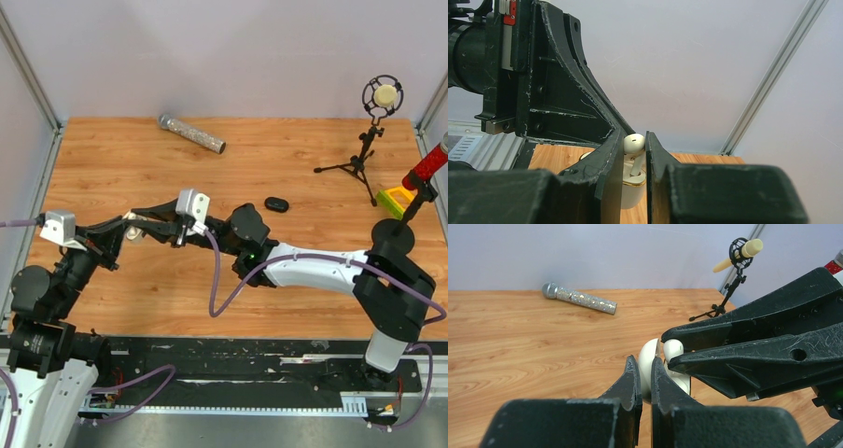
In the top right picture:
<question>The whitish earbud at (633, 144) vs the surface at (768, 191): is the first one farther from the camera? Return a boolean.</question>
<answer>true</answer>
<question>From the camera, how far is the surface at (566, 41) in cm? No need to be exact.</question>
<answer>15 cm</answer>
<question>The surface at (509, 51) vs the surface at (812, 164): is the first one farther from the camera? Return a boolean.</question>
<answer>false</answer>
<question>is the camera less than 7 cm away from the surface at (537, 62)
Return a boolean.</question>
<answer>false</answer>
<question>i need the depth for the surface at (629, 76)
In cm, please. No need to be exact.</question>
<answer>57 cm</answer>
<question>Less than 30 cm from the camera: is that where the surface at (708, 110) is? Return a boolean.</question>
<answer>false</answer>
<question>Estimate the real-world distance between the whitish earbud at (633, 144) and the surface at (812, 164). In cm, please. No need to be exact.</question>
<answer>62 cm</answer>
